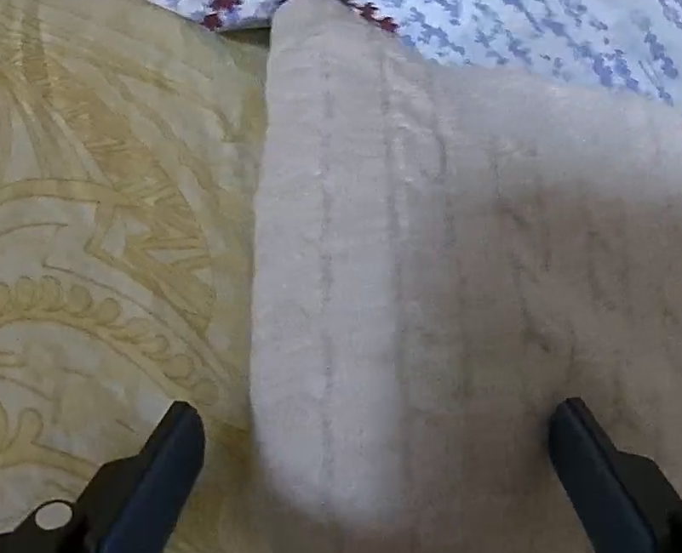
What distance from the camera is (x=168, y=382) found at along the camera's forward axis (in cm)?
12.6

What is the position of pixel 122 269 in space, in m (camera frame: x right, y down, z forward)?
(-0.057, -0.002, 0.129)

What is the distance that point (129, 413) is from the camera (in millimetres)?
116

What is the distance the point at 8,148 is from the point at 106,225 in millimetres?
36

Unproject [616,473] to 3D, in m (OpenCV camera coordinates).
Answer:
(0.052, 0.038, 0.085)

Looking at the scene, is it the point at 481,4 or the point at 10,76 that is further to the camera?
the point at 481,4

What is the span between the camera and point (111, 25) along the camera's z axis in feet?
0.490

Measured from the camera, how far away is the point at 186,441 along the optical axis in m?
0.105

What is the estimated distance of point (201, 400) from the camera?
0.428ft

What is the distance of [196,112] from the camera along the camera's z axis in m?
0.165

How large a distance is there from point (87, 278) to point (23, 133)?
0.045 meters

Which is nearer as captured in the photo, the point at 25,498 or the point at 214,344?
the point at 25,498

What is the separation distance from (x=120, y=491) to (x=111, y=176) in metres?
0.088

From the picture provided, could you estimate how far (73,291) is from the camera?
117 mm

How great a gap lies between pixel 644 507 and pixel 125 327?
0.397ft

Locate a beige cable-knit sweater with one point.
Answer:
[493,316]

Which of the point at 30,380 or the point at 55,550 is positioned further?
the point at 30,380

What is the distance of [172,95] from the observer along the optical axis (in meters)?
0.160
